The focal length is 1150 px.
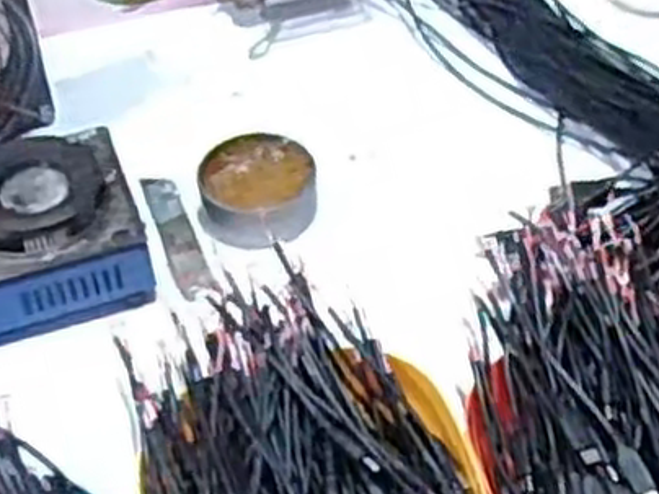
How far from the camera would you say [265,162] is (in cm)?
63.6

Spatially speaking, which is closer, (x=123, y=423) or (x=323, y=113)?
(x=123, y=423)

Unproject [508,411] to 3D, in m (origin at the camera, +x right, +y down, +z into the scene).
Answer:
(0.077, 0.071, 0.498)

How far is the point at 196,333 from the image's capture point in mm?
525

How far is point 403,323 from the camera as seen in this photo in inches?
21.90

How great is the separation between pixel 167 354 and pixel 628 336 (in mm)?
206

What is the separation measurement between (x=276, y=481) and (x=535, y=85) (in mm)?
332

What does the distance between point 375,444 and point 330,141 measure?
0.24 m

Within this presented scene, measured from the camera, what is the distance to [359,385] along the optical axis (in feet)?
1.66

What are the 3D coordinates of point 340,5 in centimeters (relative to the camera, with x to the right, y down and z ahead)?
(0.7, -16.0, 75.9)

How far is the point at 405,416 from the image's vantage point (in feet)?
1.64

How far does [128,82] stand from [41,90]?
0.214 feet

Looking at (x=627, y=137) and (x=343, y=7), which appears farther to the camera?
(x=343, y=7)

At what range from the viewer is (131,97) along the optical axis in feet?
2.35

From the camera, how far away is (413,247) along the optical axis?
0.61 metres

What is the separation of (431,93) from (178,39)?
0.17 meters

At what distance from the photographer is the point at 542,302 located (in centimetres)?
51.5

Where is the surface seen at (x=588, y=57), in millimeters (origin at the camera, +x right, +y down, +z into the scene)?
(158, -116, 696)

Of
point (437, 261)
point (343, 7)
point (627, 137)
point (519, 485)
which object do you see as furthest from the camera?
point (343, 7)

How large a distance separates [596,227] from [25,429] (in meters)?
0.27

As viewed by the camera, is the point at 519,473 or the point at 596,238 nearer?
the point at 519,473

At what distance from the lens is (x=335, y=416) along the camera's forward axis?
48.5 cm

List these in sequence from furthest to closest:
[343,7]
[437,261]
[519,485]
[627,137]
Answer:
[343,7], [627,137], [437,261], [519,485]
